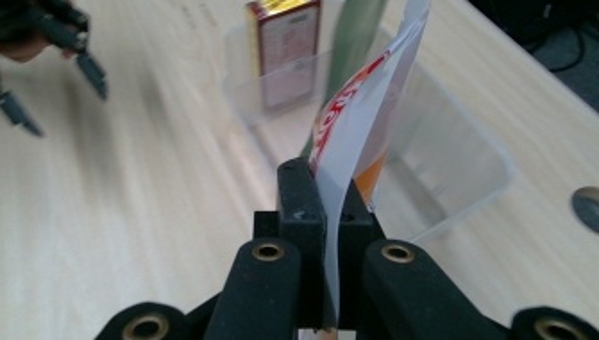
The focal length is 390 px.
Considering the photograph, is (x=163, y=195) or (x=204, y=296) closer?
(x=204, y=296)

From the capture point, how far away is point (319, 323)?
8.2 cm

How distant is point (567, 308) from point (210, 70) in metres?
0.402

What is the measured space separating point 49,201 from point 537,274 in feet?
1.422

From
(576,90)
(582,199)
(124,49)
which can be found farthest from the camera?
(576,90)

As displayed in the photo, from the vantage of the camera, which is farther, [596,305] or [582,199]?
[582,199]

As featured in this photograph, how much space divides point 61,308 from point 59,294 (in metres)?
0.012

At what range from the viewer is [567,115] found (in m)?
0.423

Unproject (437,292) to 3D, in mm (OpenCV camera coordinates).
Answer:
(21, 19, 62)

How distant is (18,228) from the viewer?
0.335 metres

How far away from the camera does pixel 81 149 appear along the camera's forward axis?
38.1 centimetres

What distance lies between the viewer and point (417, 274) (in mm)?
67

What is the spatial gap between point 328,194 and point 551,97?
44.4 cm

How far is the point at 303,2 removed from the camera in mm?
310

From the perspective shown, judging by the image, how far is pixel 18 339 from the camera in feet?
0.947

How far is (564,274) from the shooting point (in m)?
0.334

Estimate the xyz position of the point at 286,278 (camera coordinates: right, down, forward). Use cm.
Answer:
(-0.2, 1.8, 6.5)

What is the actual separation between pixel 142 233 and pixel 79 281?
0.062m

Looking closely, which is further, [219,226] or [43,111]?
[43,111]

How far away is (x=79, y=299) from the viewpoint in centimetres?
30.6

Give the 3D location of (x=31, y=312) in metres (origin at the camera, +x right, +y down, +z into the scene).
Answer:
(-0.216, 0.115, 0.299)

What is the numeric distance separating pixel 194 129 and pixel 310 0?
17.4 cm

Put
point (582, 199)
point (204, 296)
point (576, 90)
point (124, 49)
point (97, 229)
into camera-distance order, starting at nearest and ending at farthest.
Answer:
point (204, 296), point (97, 229), point (582, 199), point (124, 49), point (576, 90)
